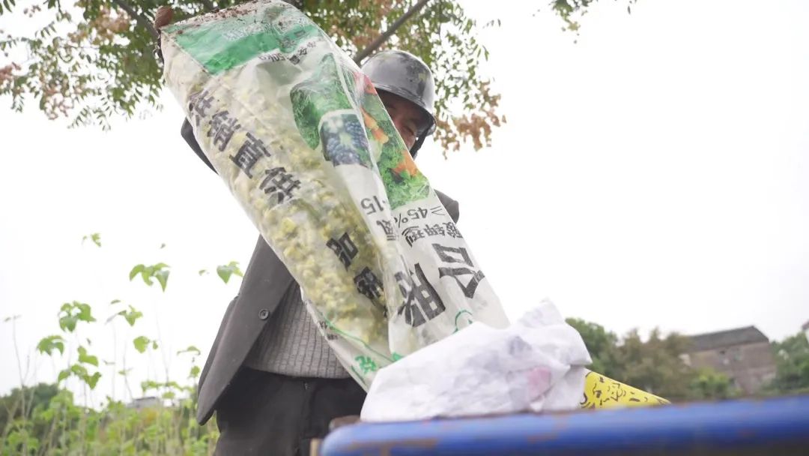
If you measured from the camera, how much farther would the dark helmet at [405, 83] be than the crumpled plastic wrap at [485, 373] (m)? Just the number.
1.13
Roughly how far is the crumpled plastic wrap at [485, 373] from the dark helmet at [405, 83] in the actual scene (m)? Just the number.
1.27
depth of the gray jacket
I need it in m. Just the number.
1.95
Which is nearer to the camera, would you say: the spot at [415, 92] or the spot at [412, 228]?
spot at [412, 228]
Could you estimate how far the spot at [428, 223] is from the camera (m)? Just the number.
1.67
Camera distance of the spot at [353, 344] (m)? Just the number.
1.56
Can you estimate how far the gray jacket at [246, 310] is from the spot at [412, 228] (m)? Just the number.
0.49
